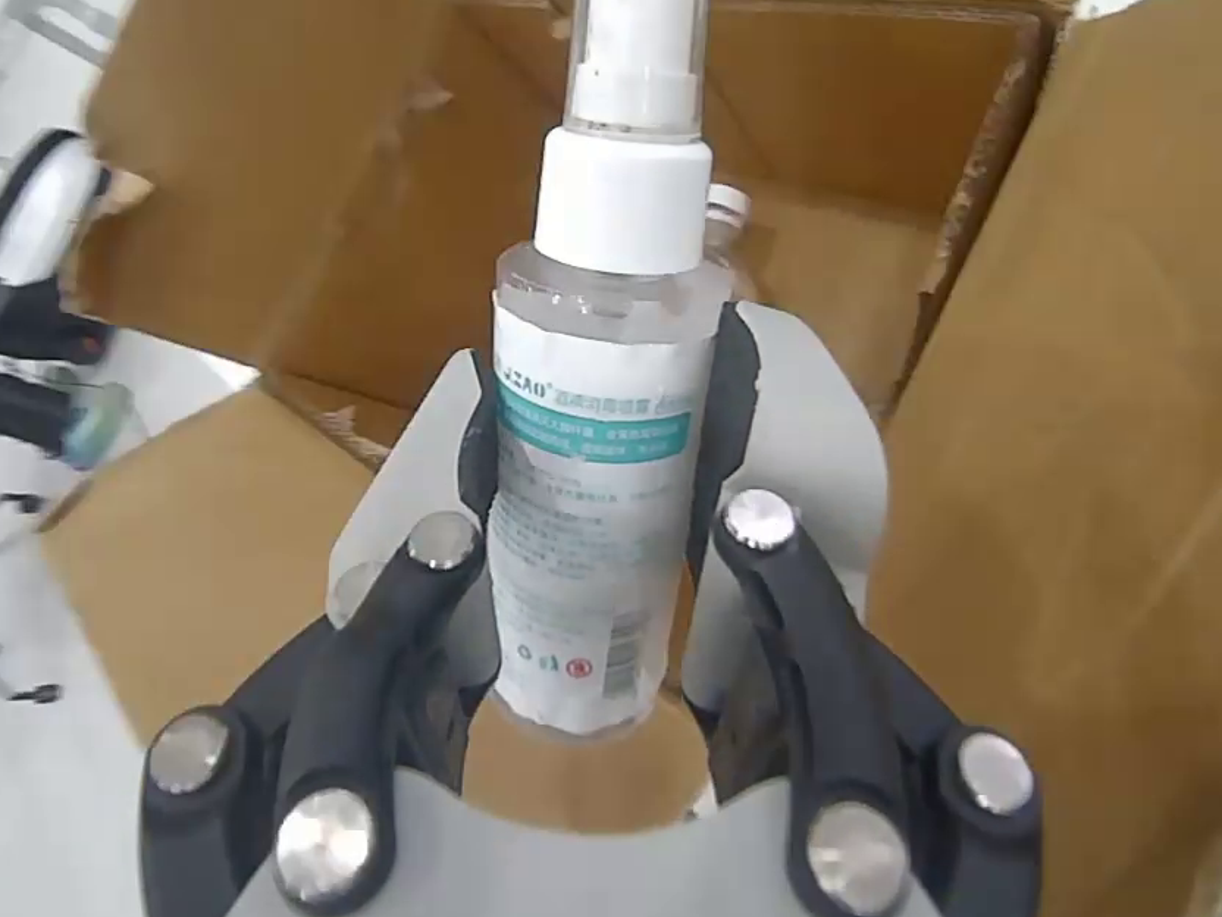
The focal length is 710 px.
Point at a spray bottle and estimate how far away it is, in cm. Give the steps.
Pixel: (611, 300)
Edges: (496, 306), (711, 343)
Size in pixels = √((711 − 496)² + (343 − 306)²) = 218 px
Physical size ≈ 3.4 cm
Depth = focal length × physical size ÷ size in pixels = 710 × 3.4 ÷ 218 = 11.1 cm
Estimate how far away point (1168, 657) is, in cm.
10.8
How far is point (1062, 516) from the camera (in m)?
0.14
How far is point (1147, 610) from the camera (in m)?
0.12
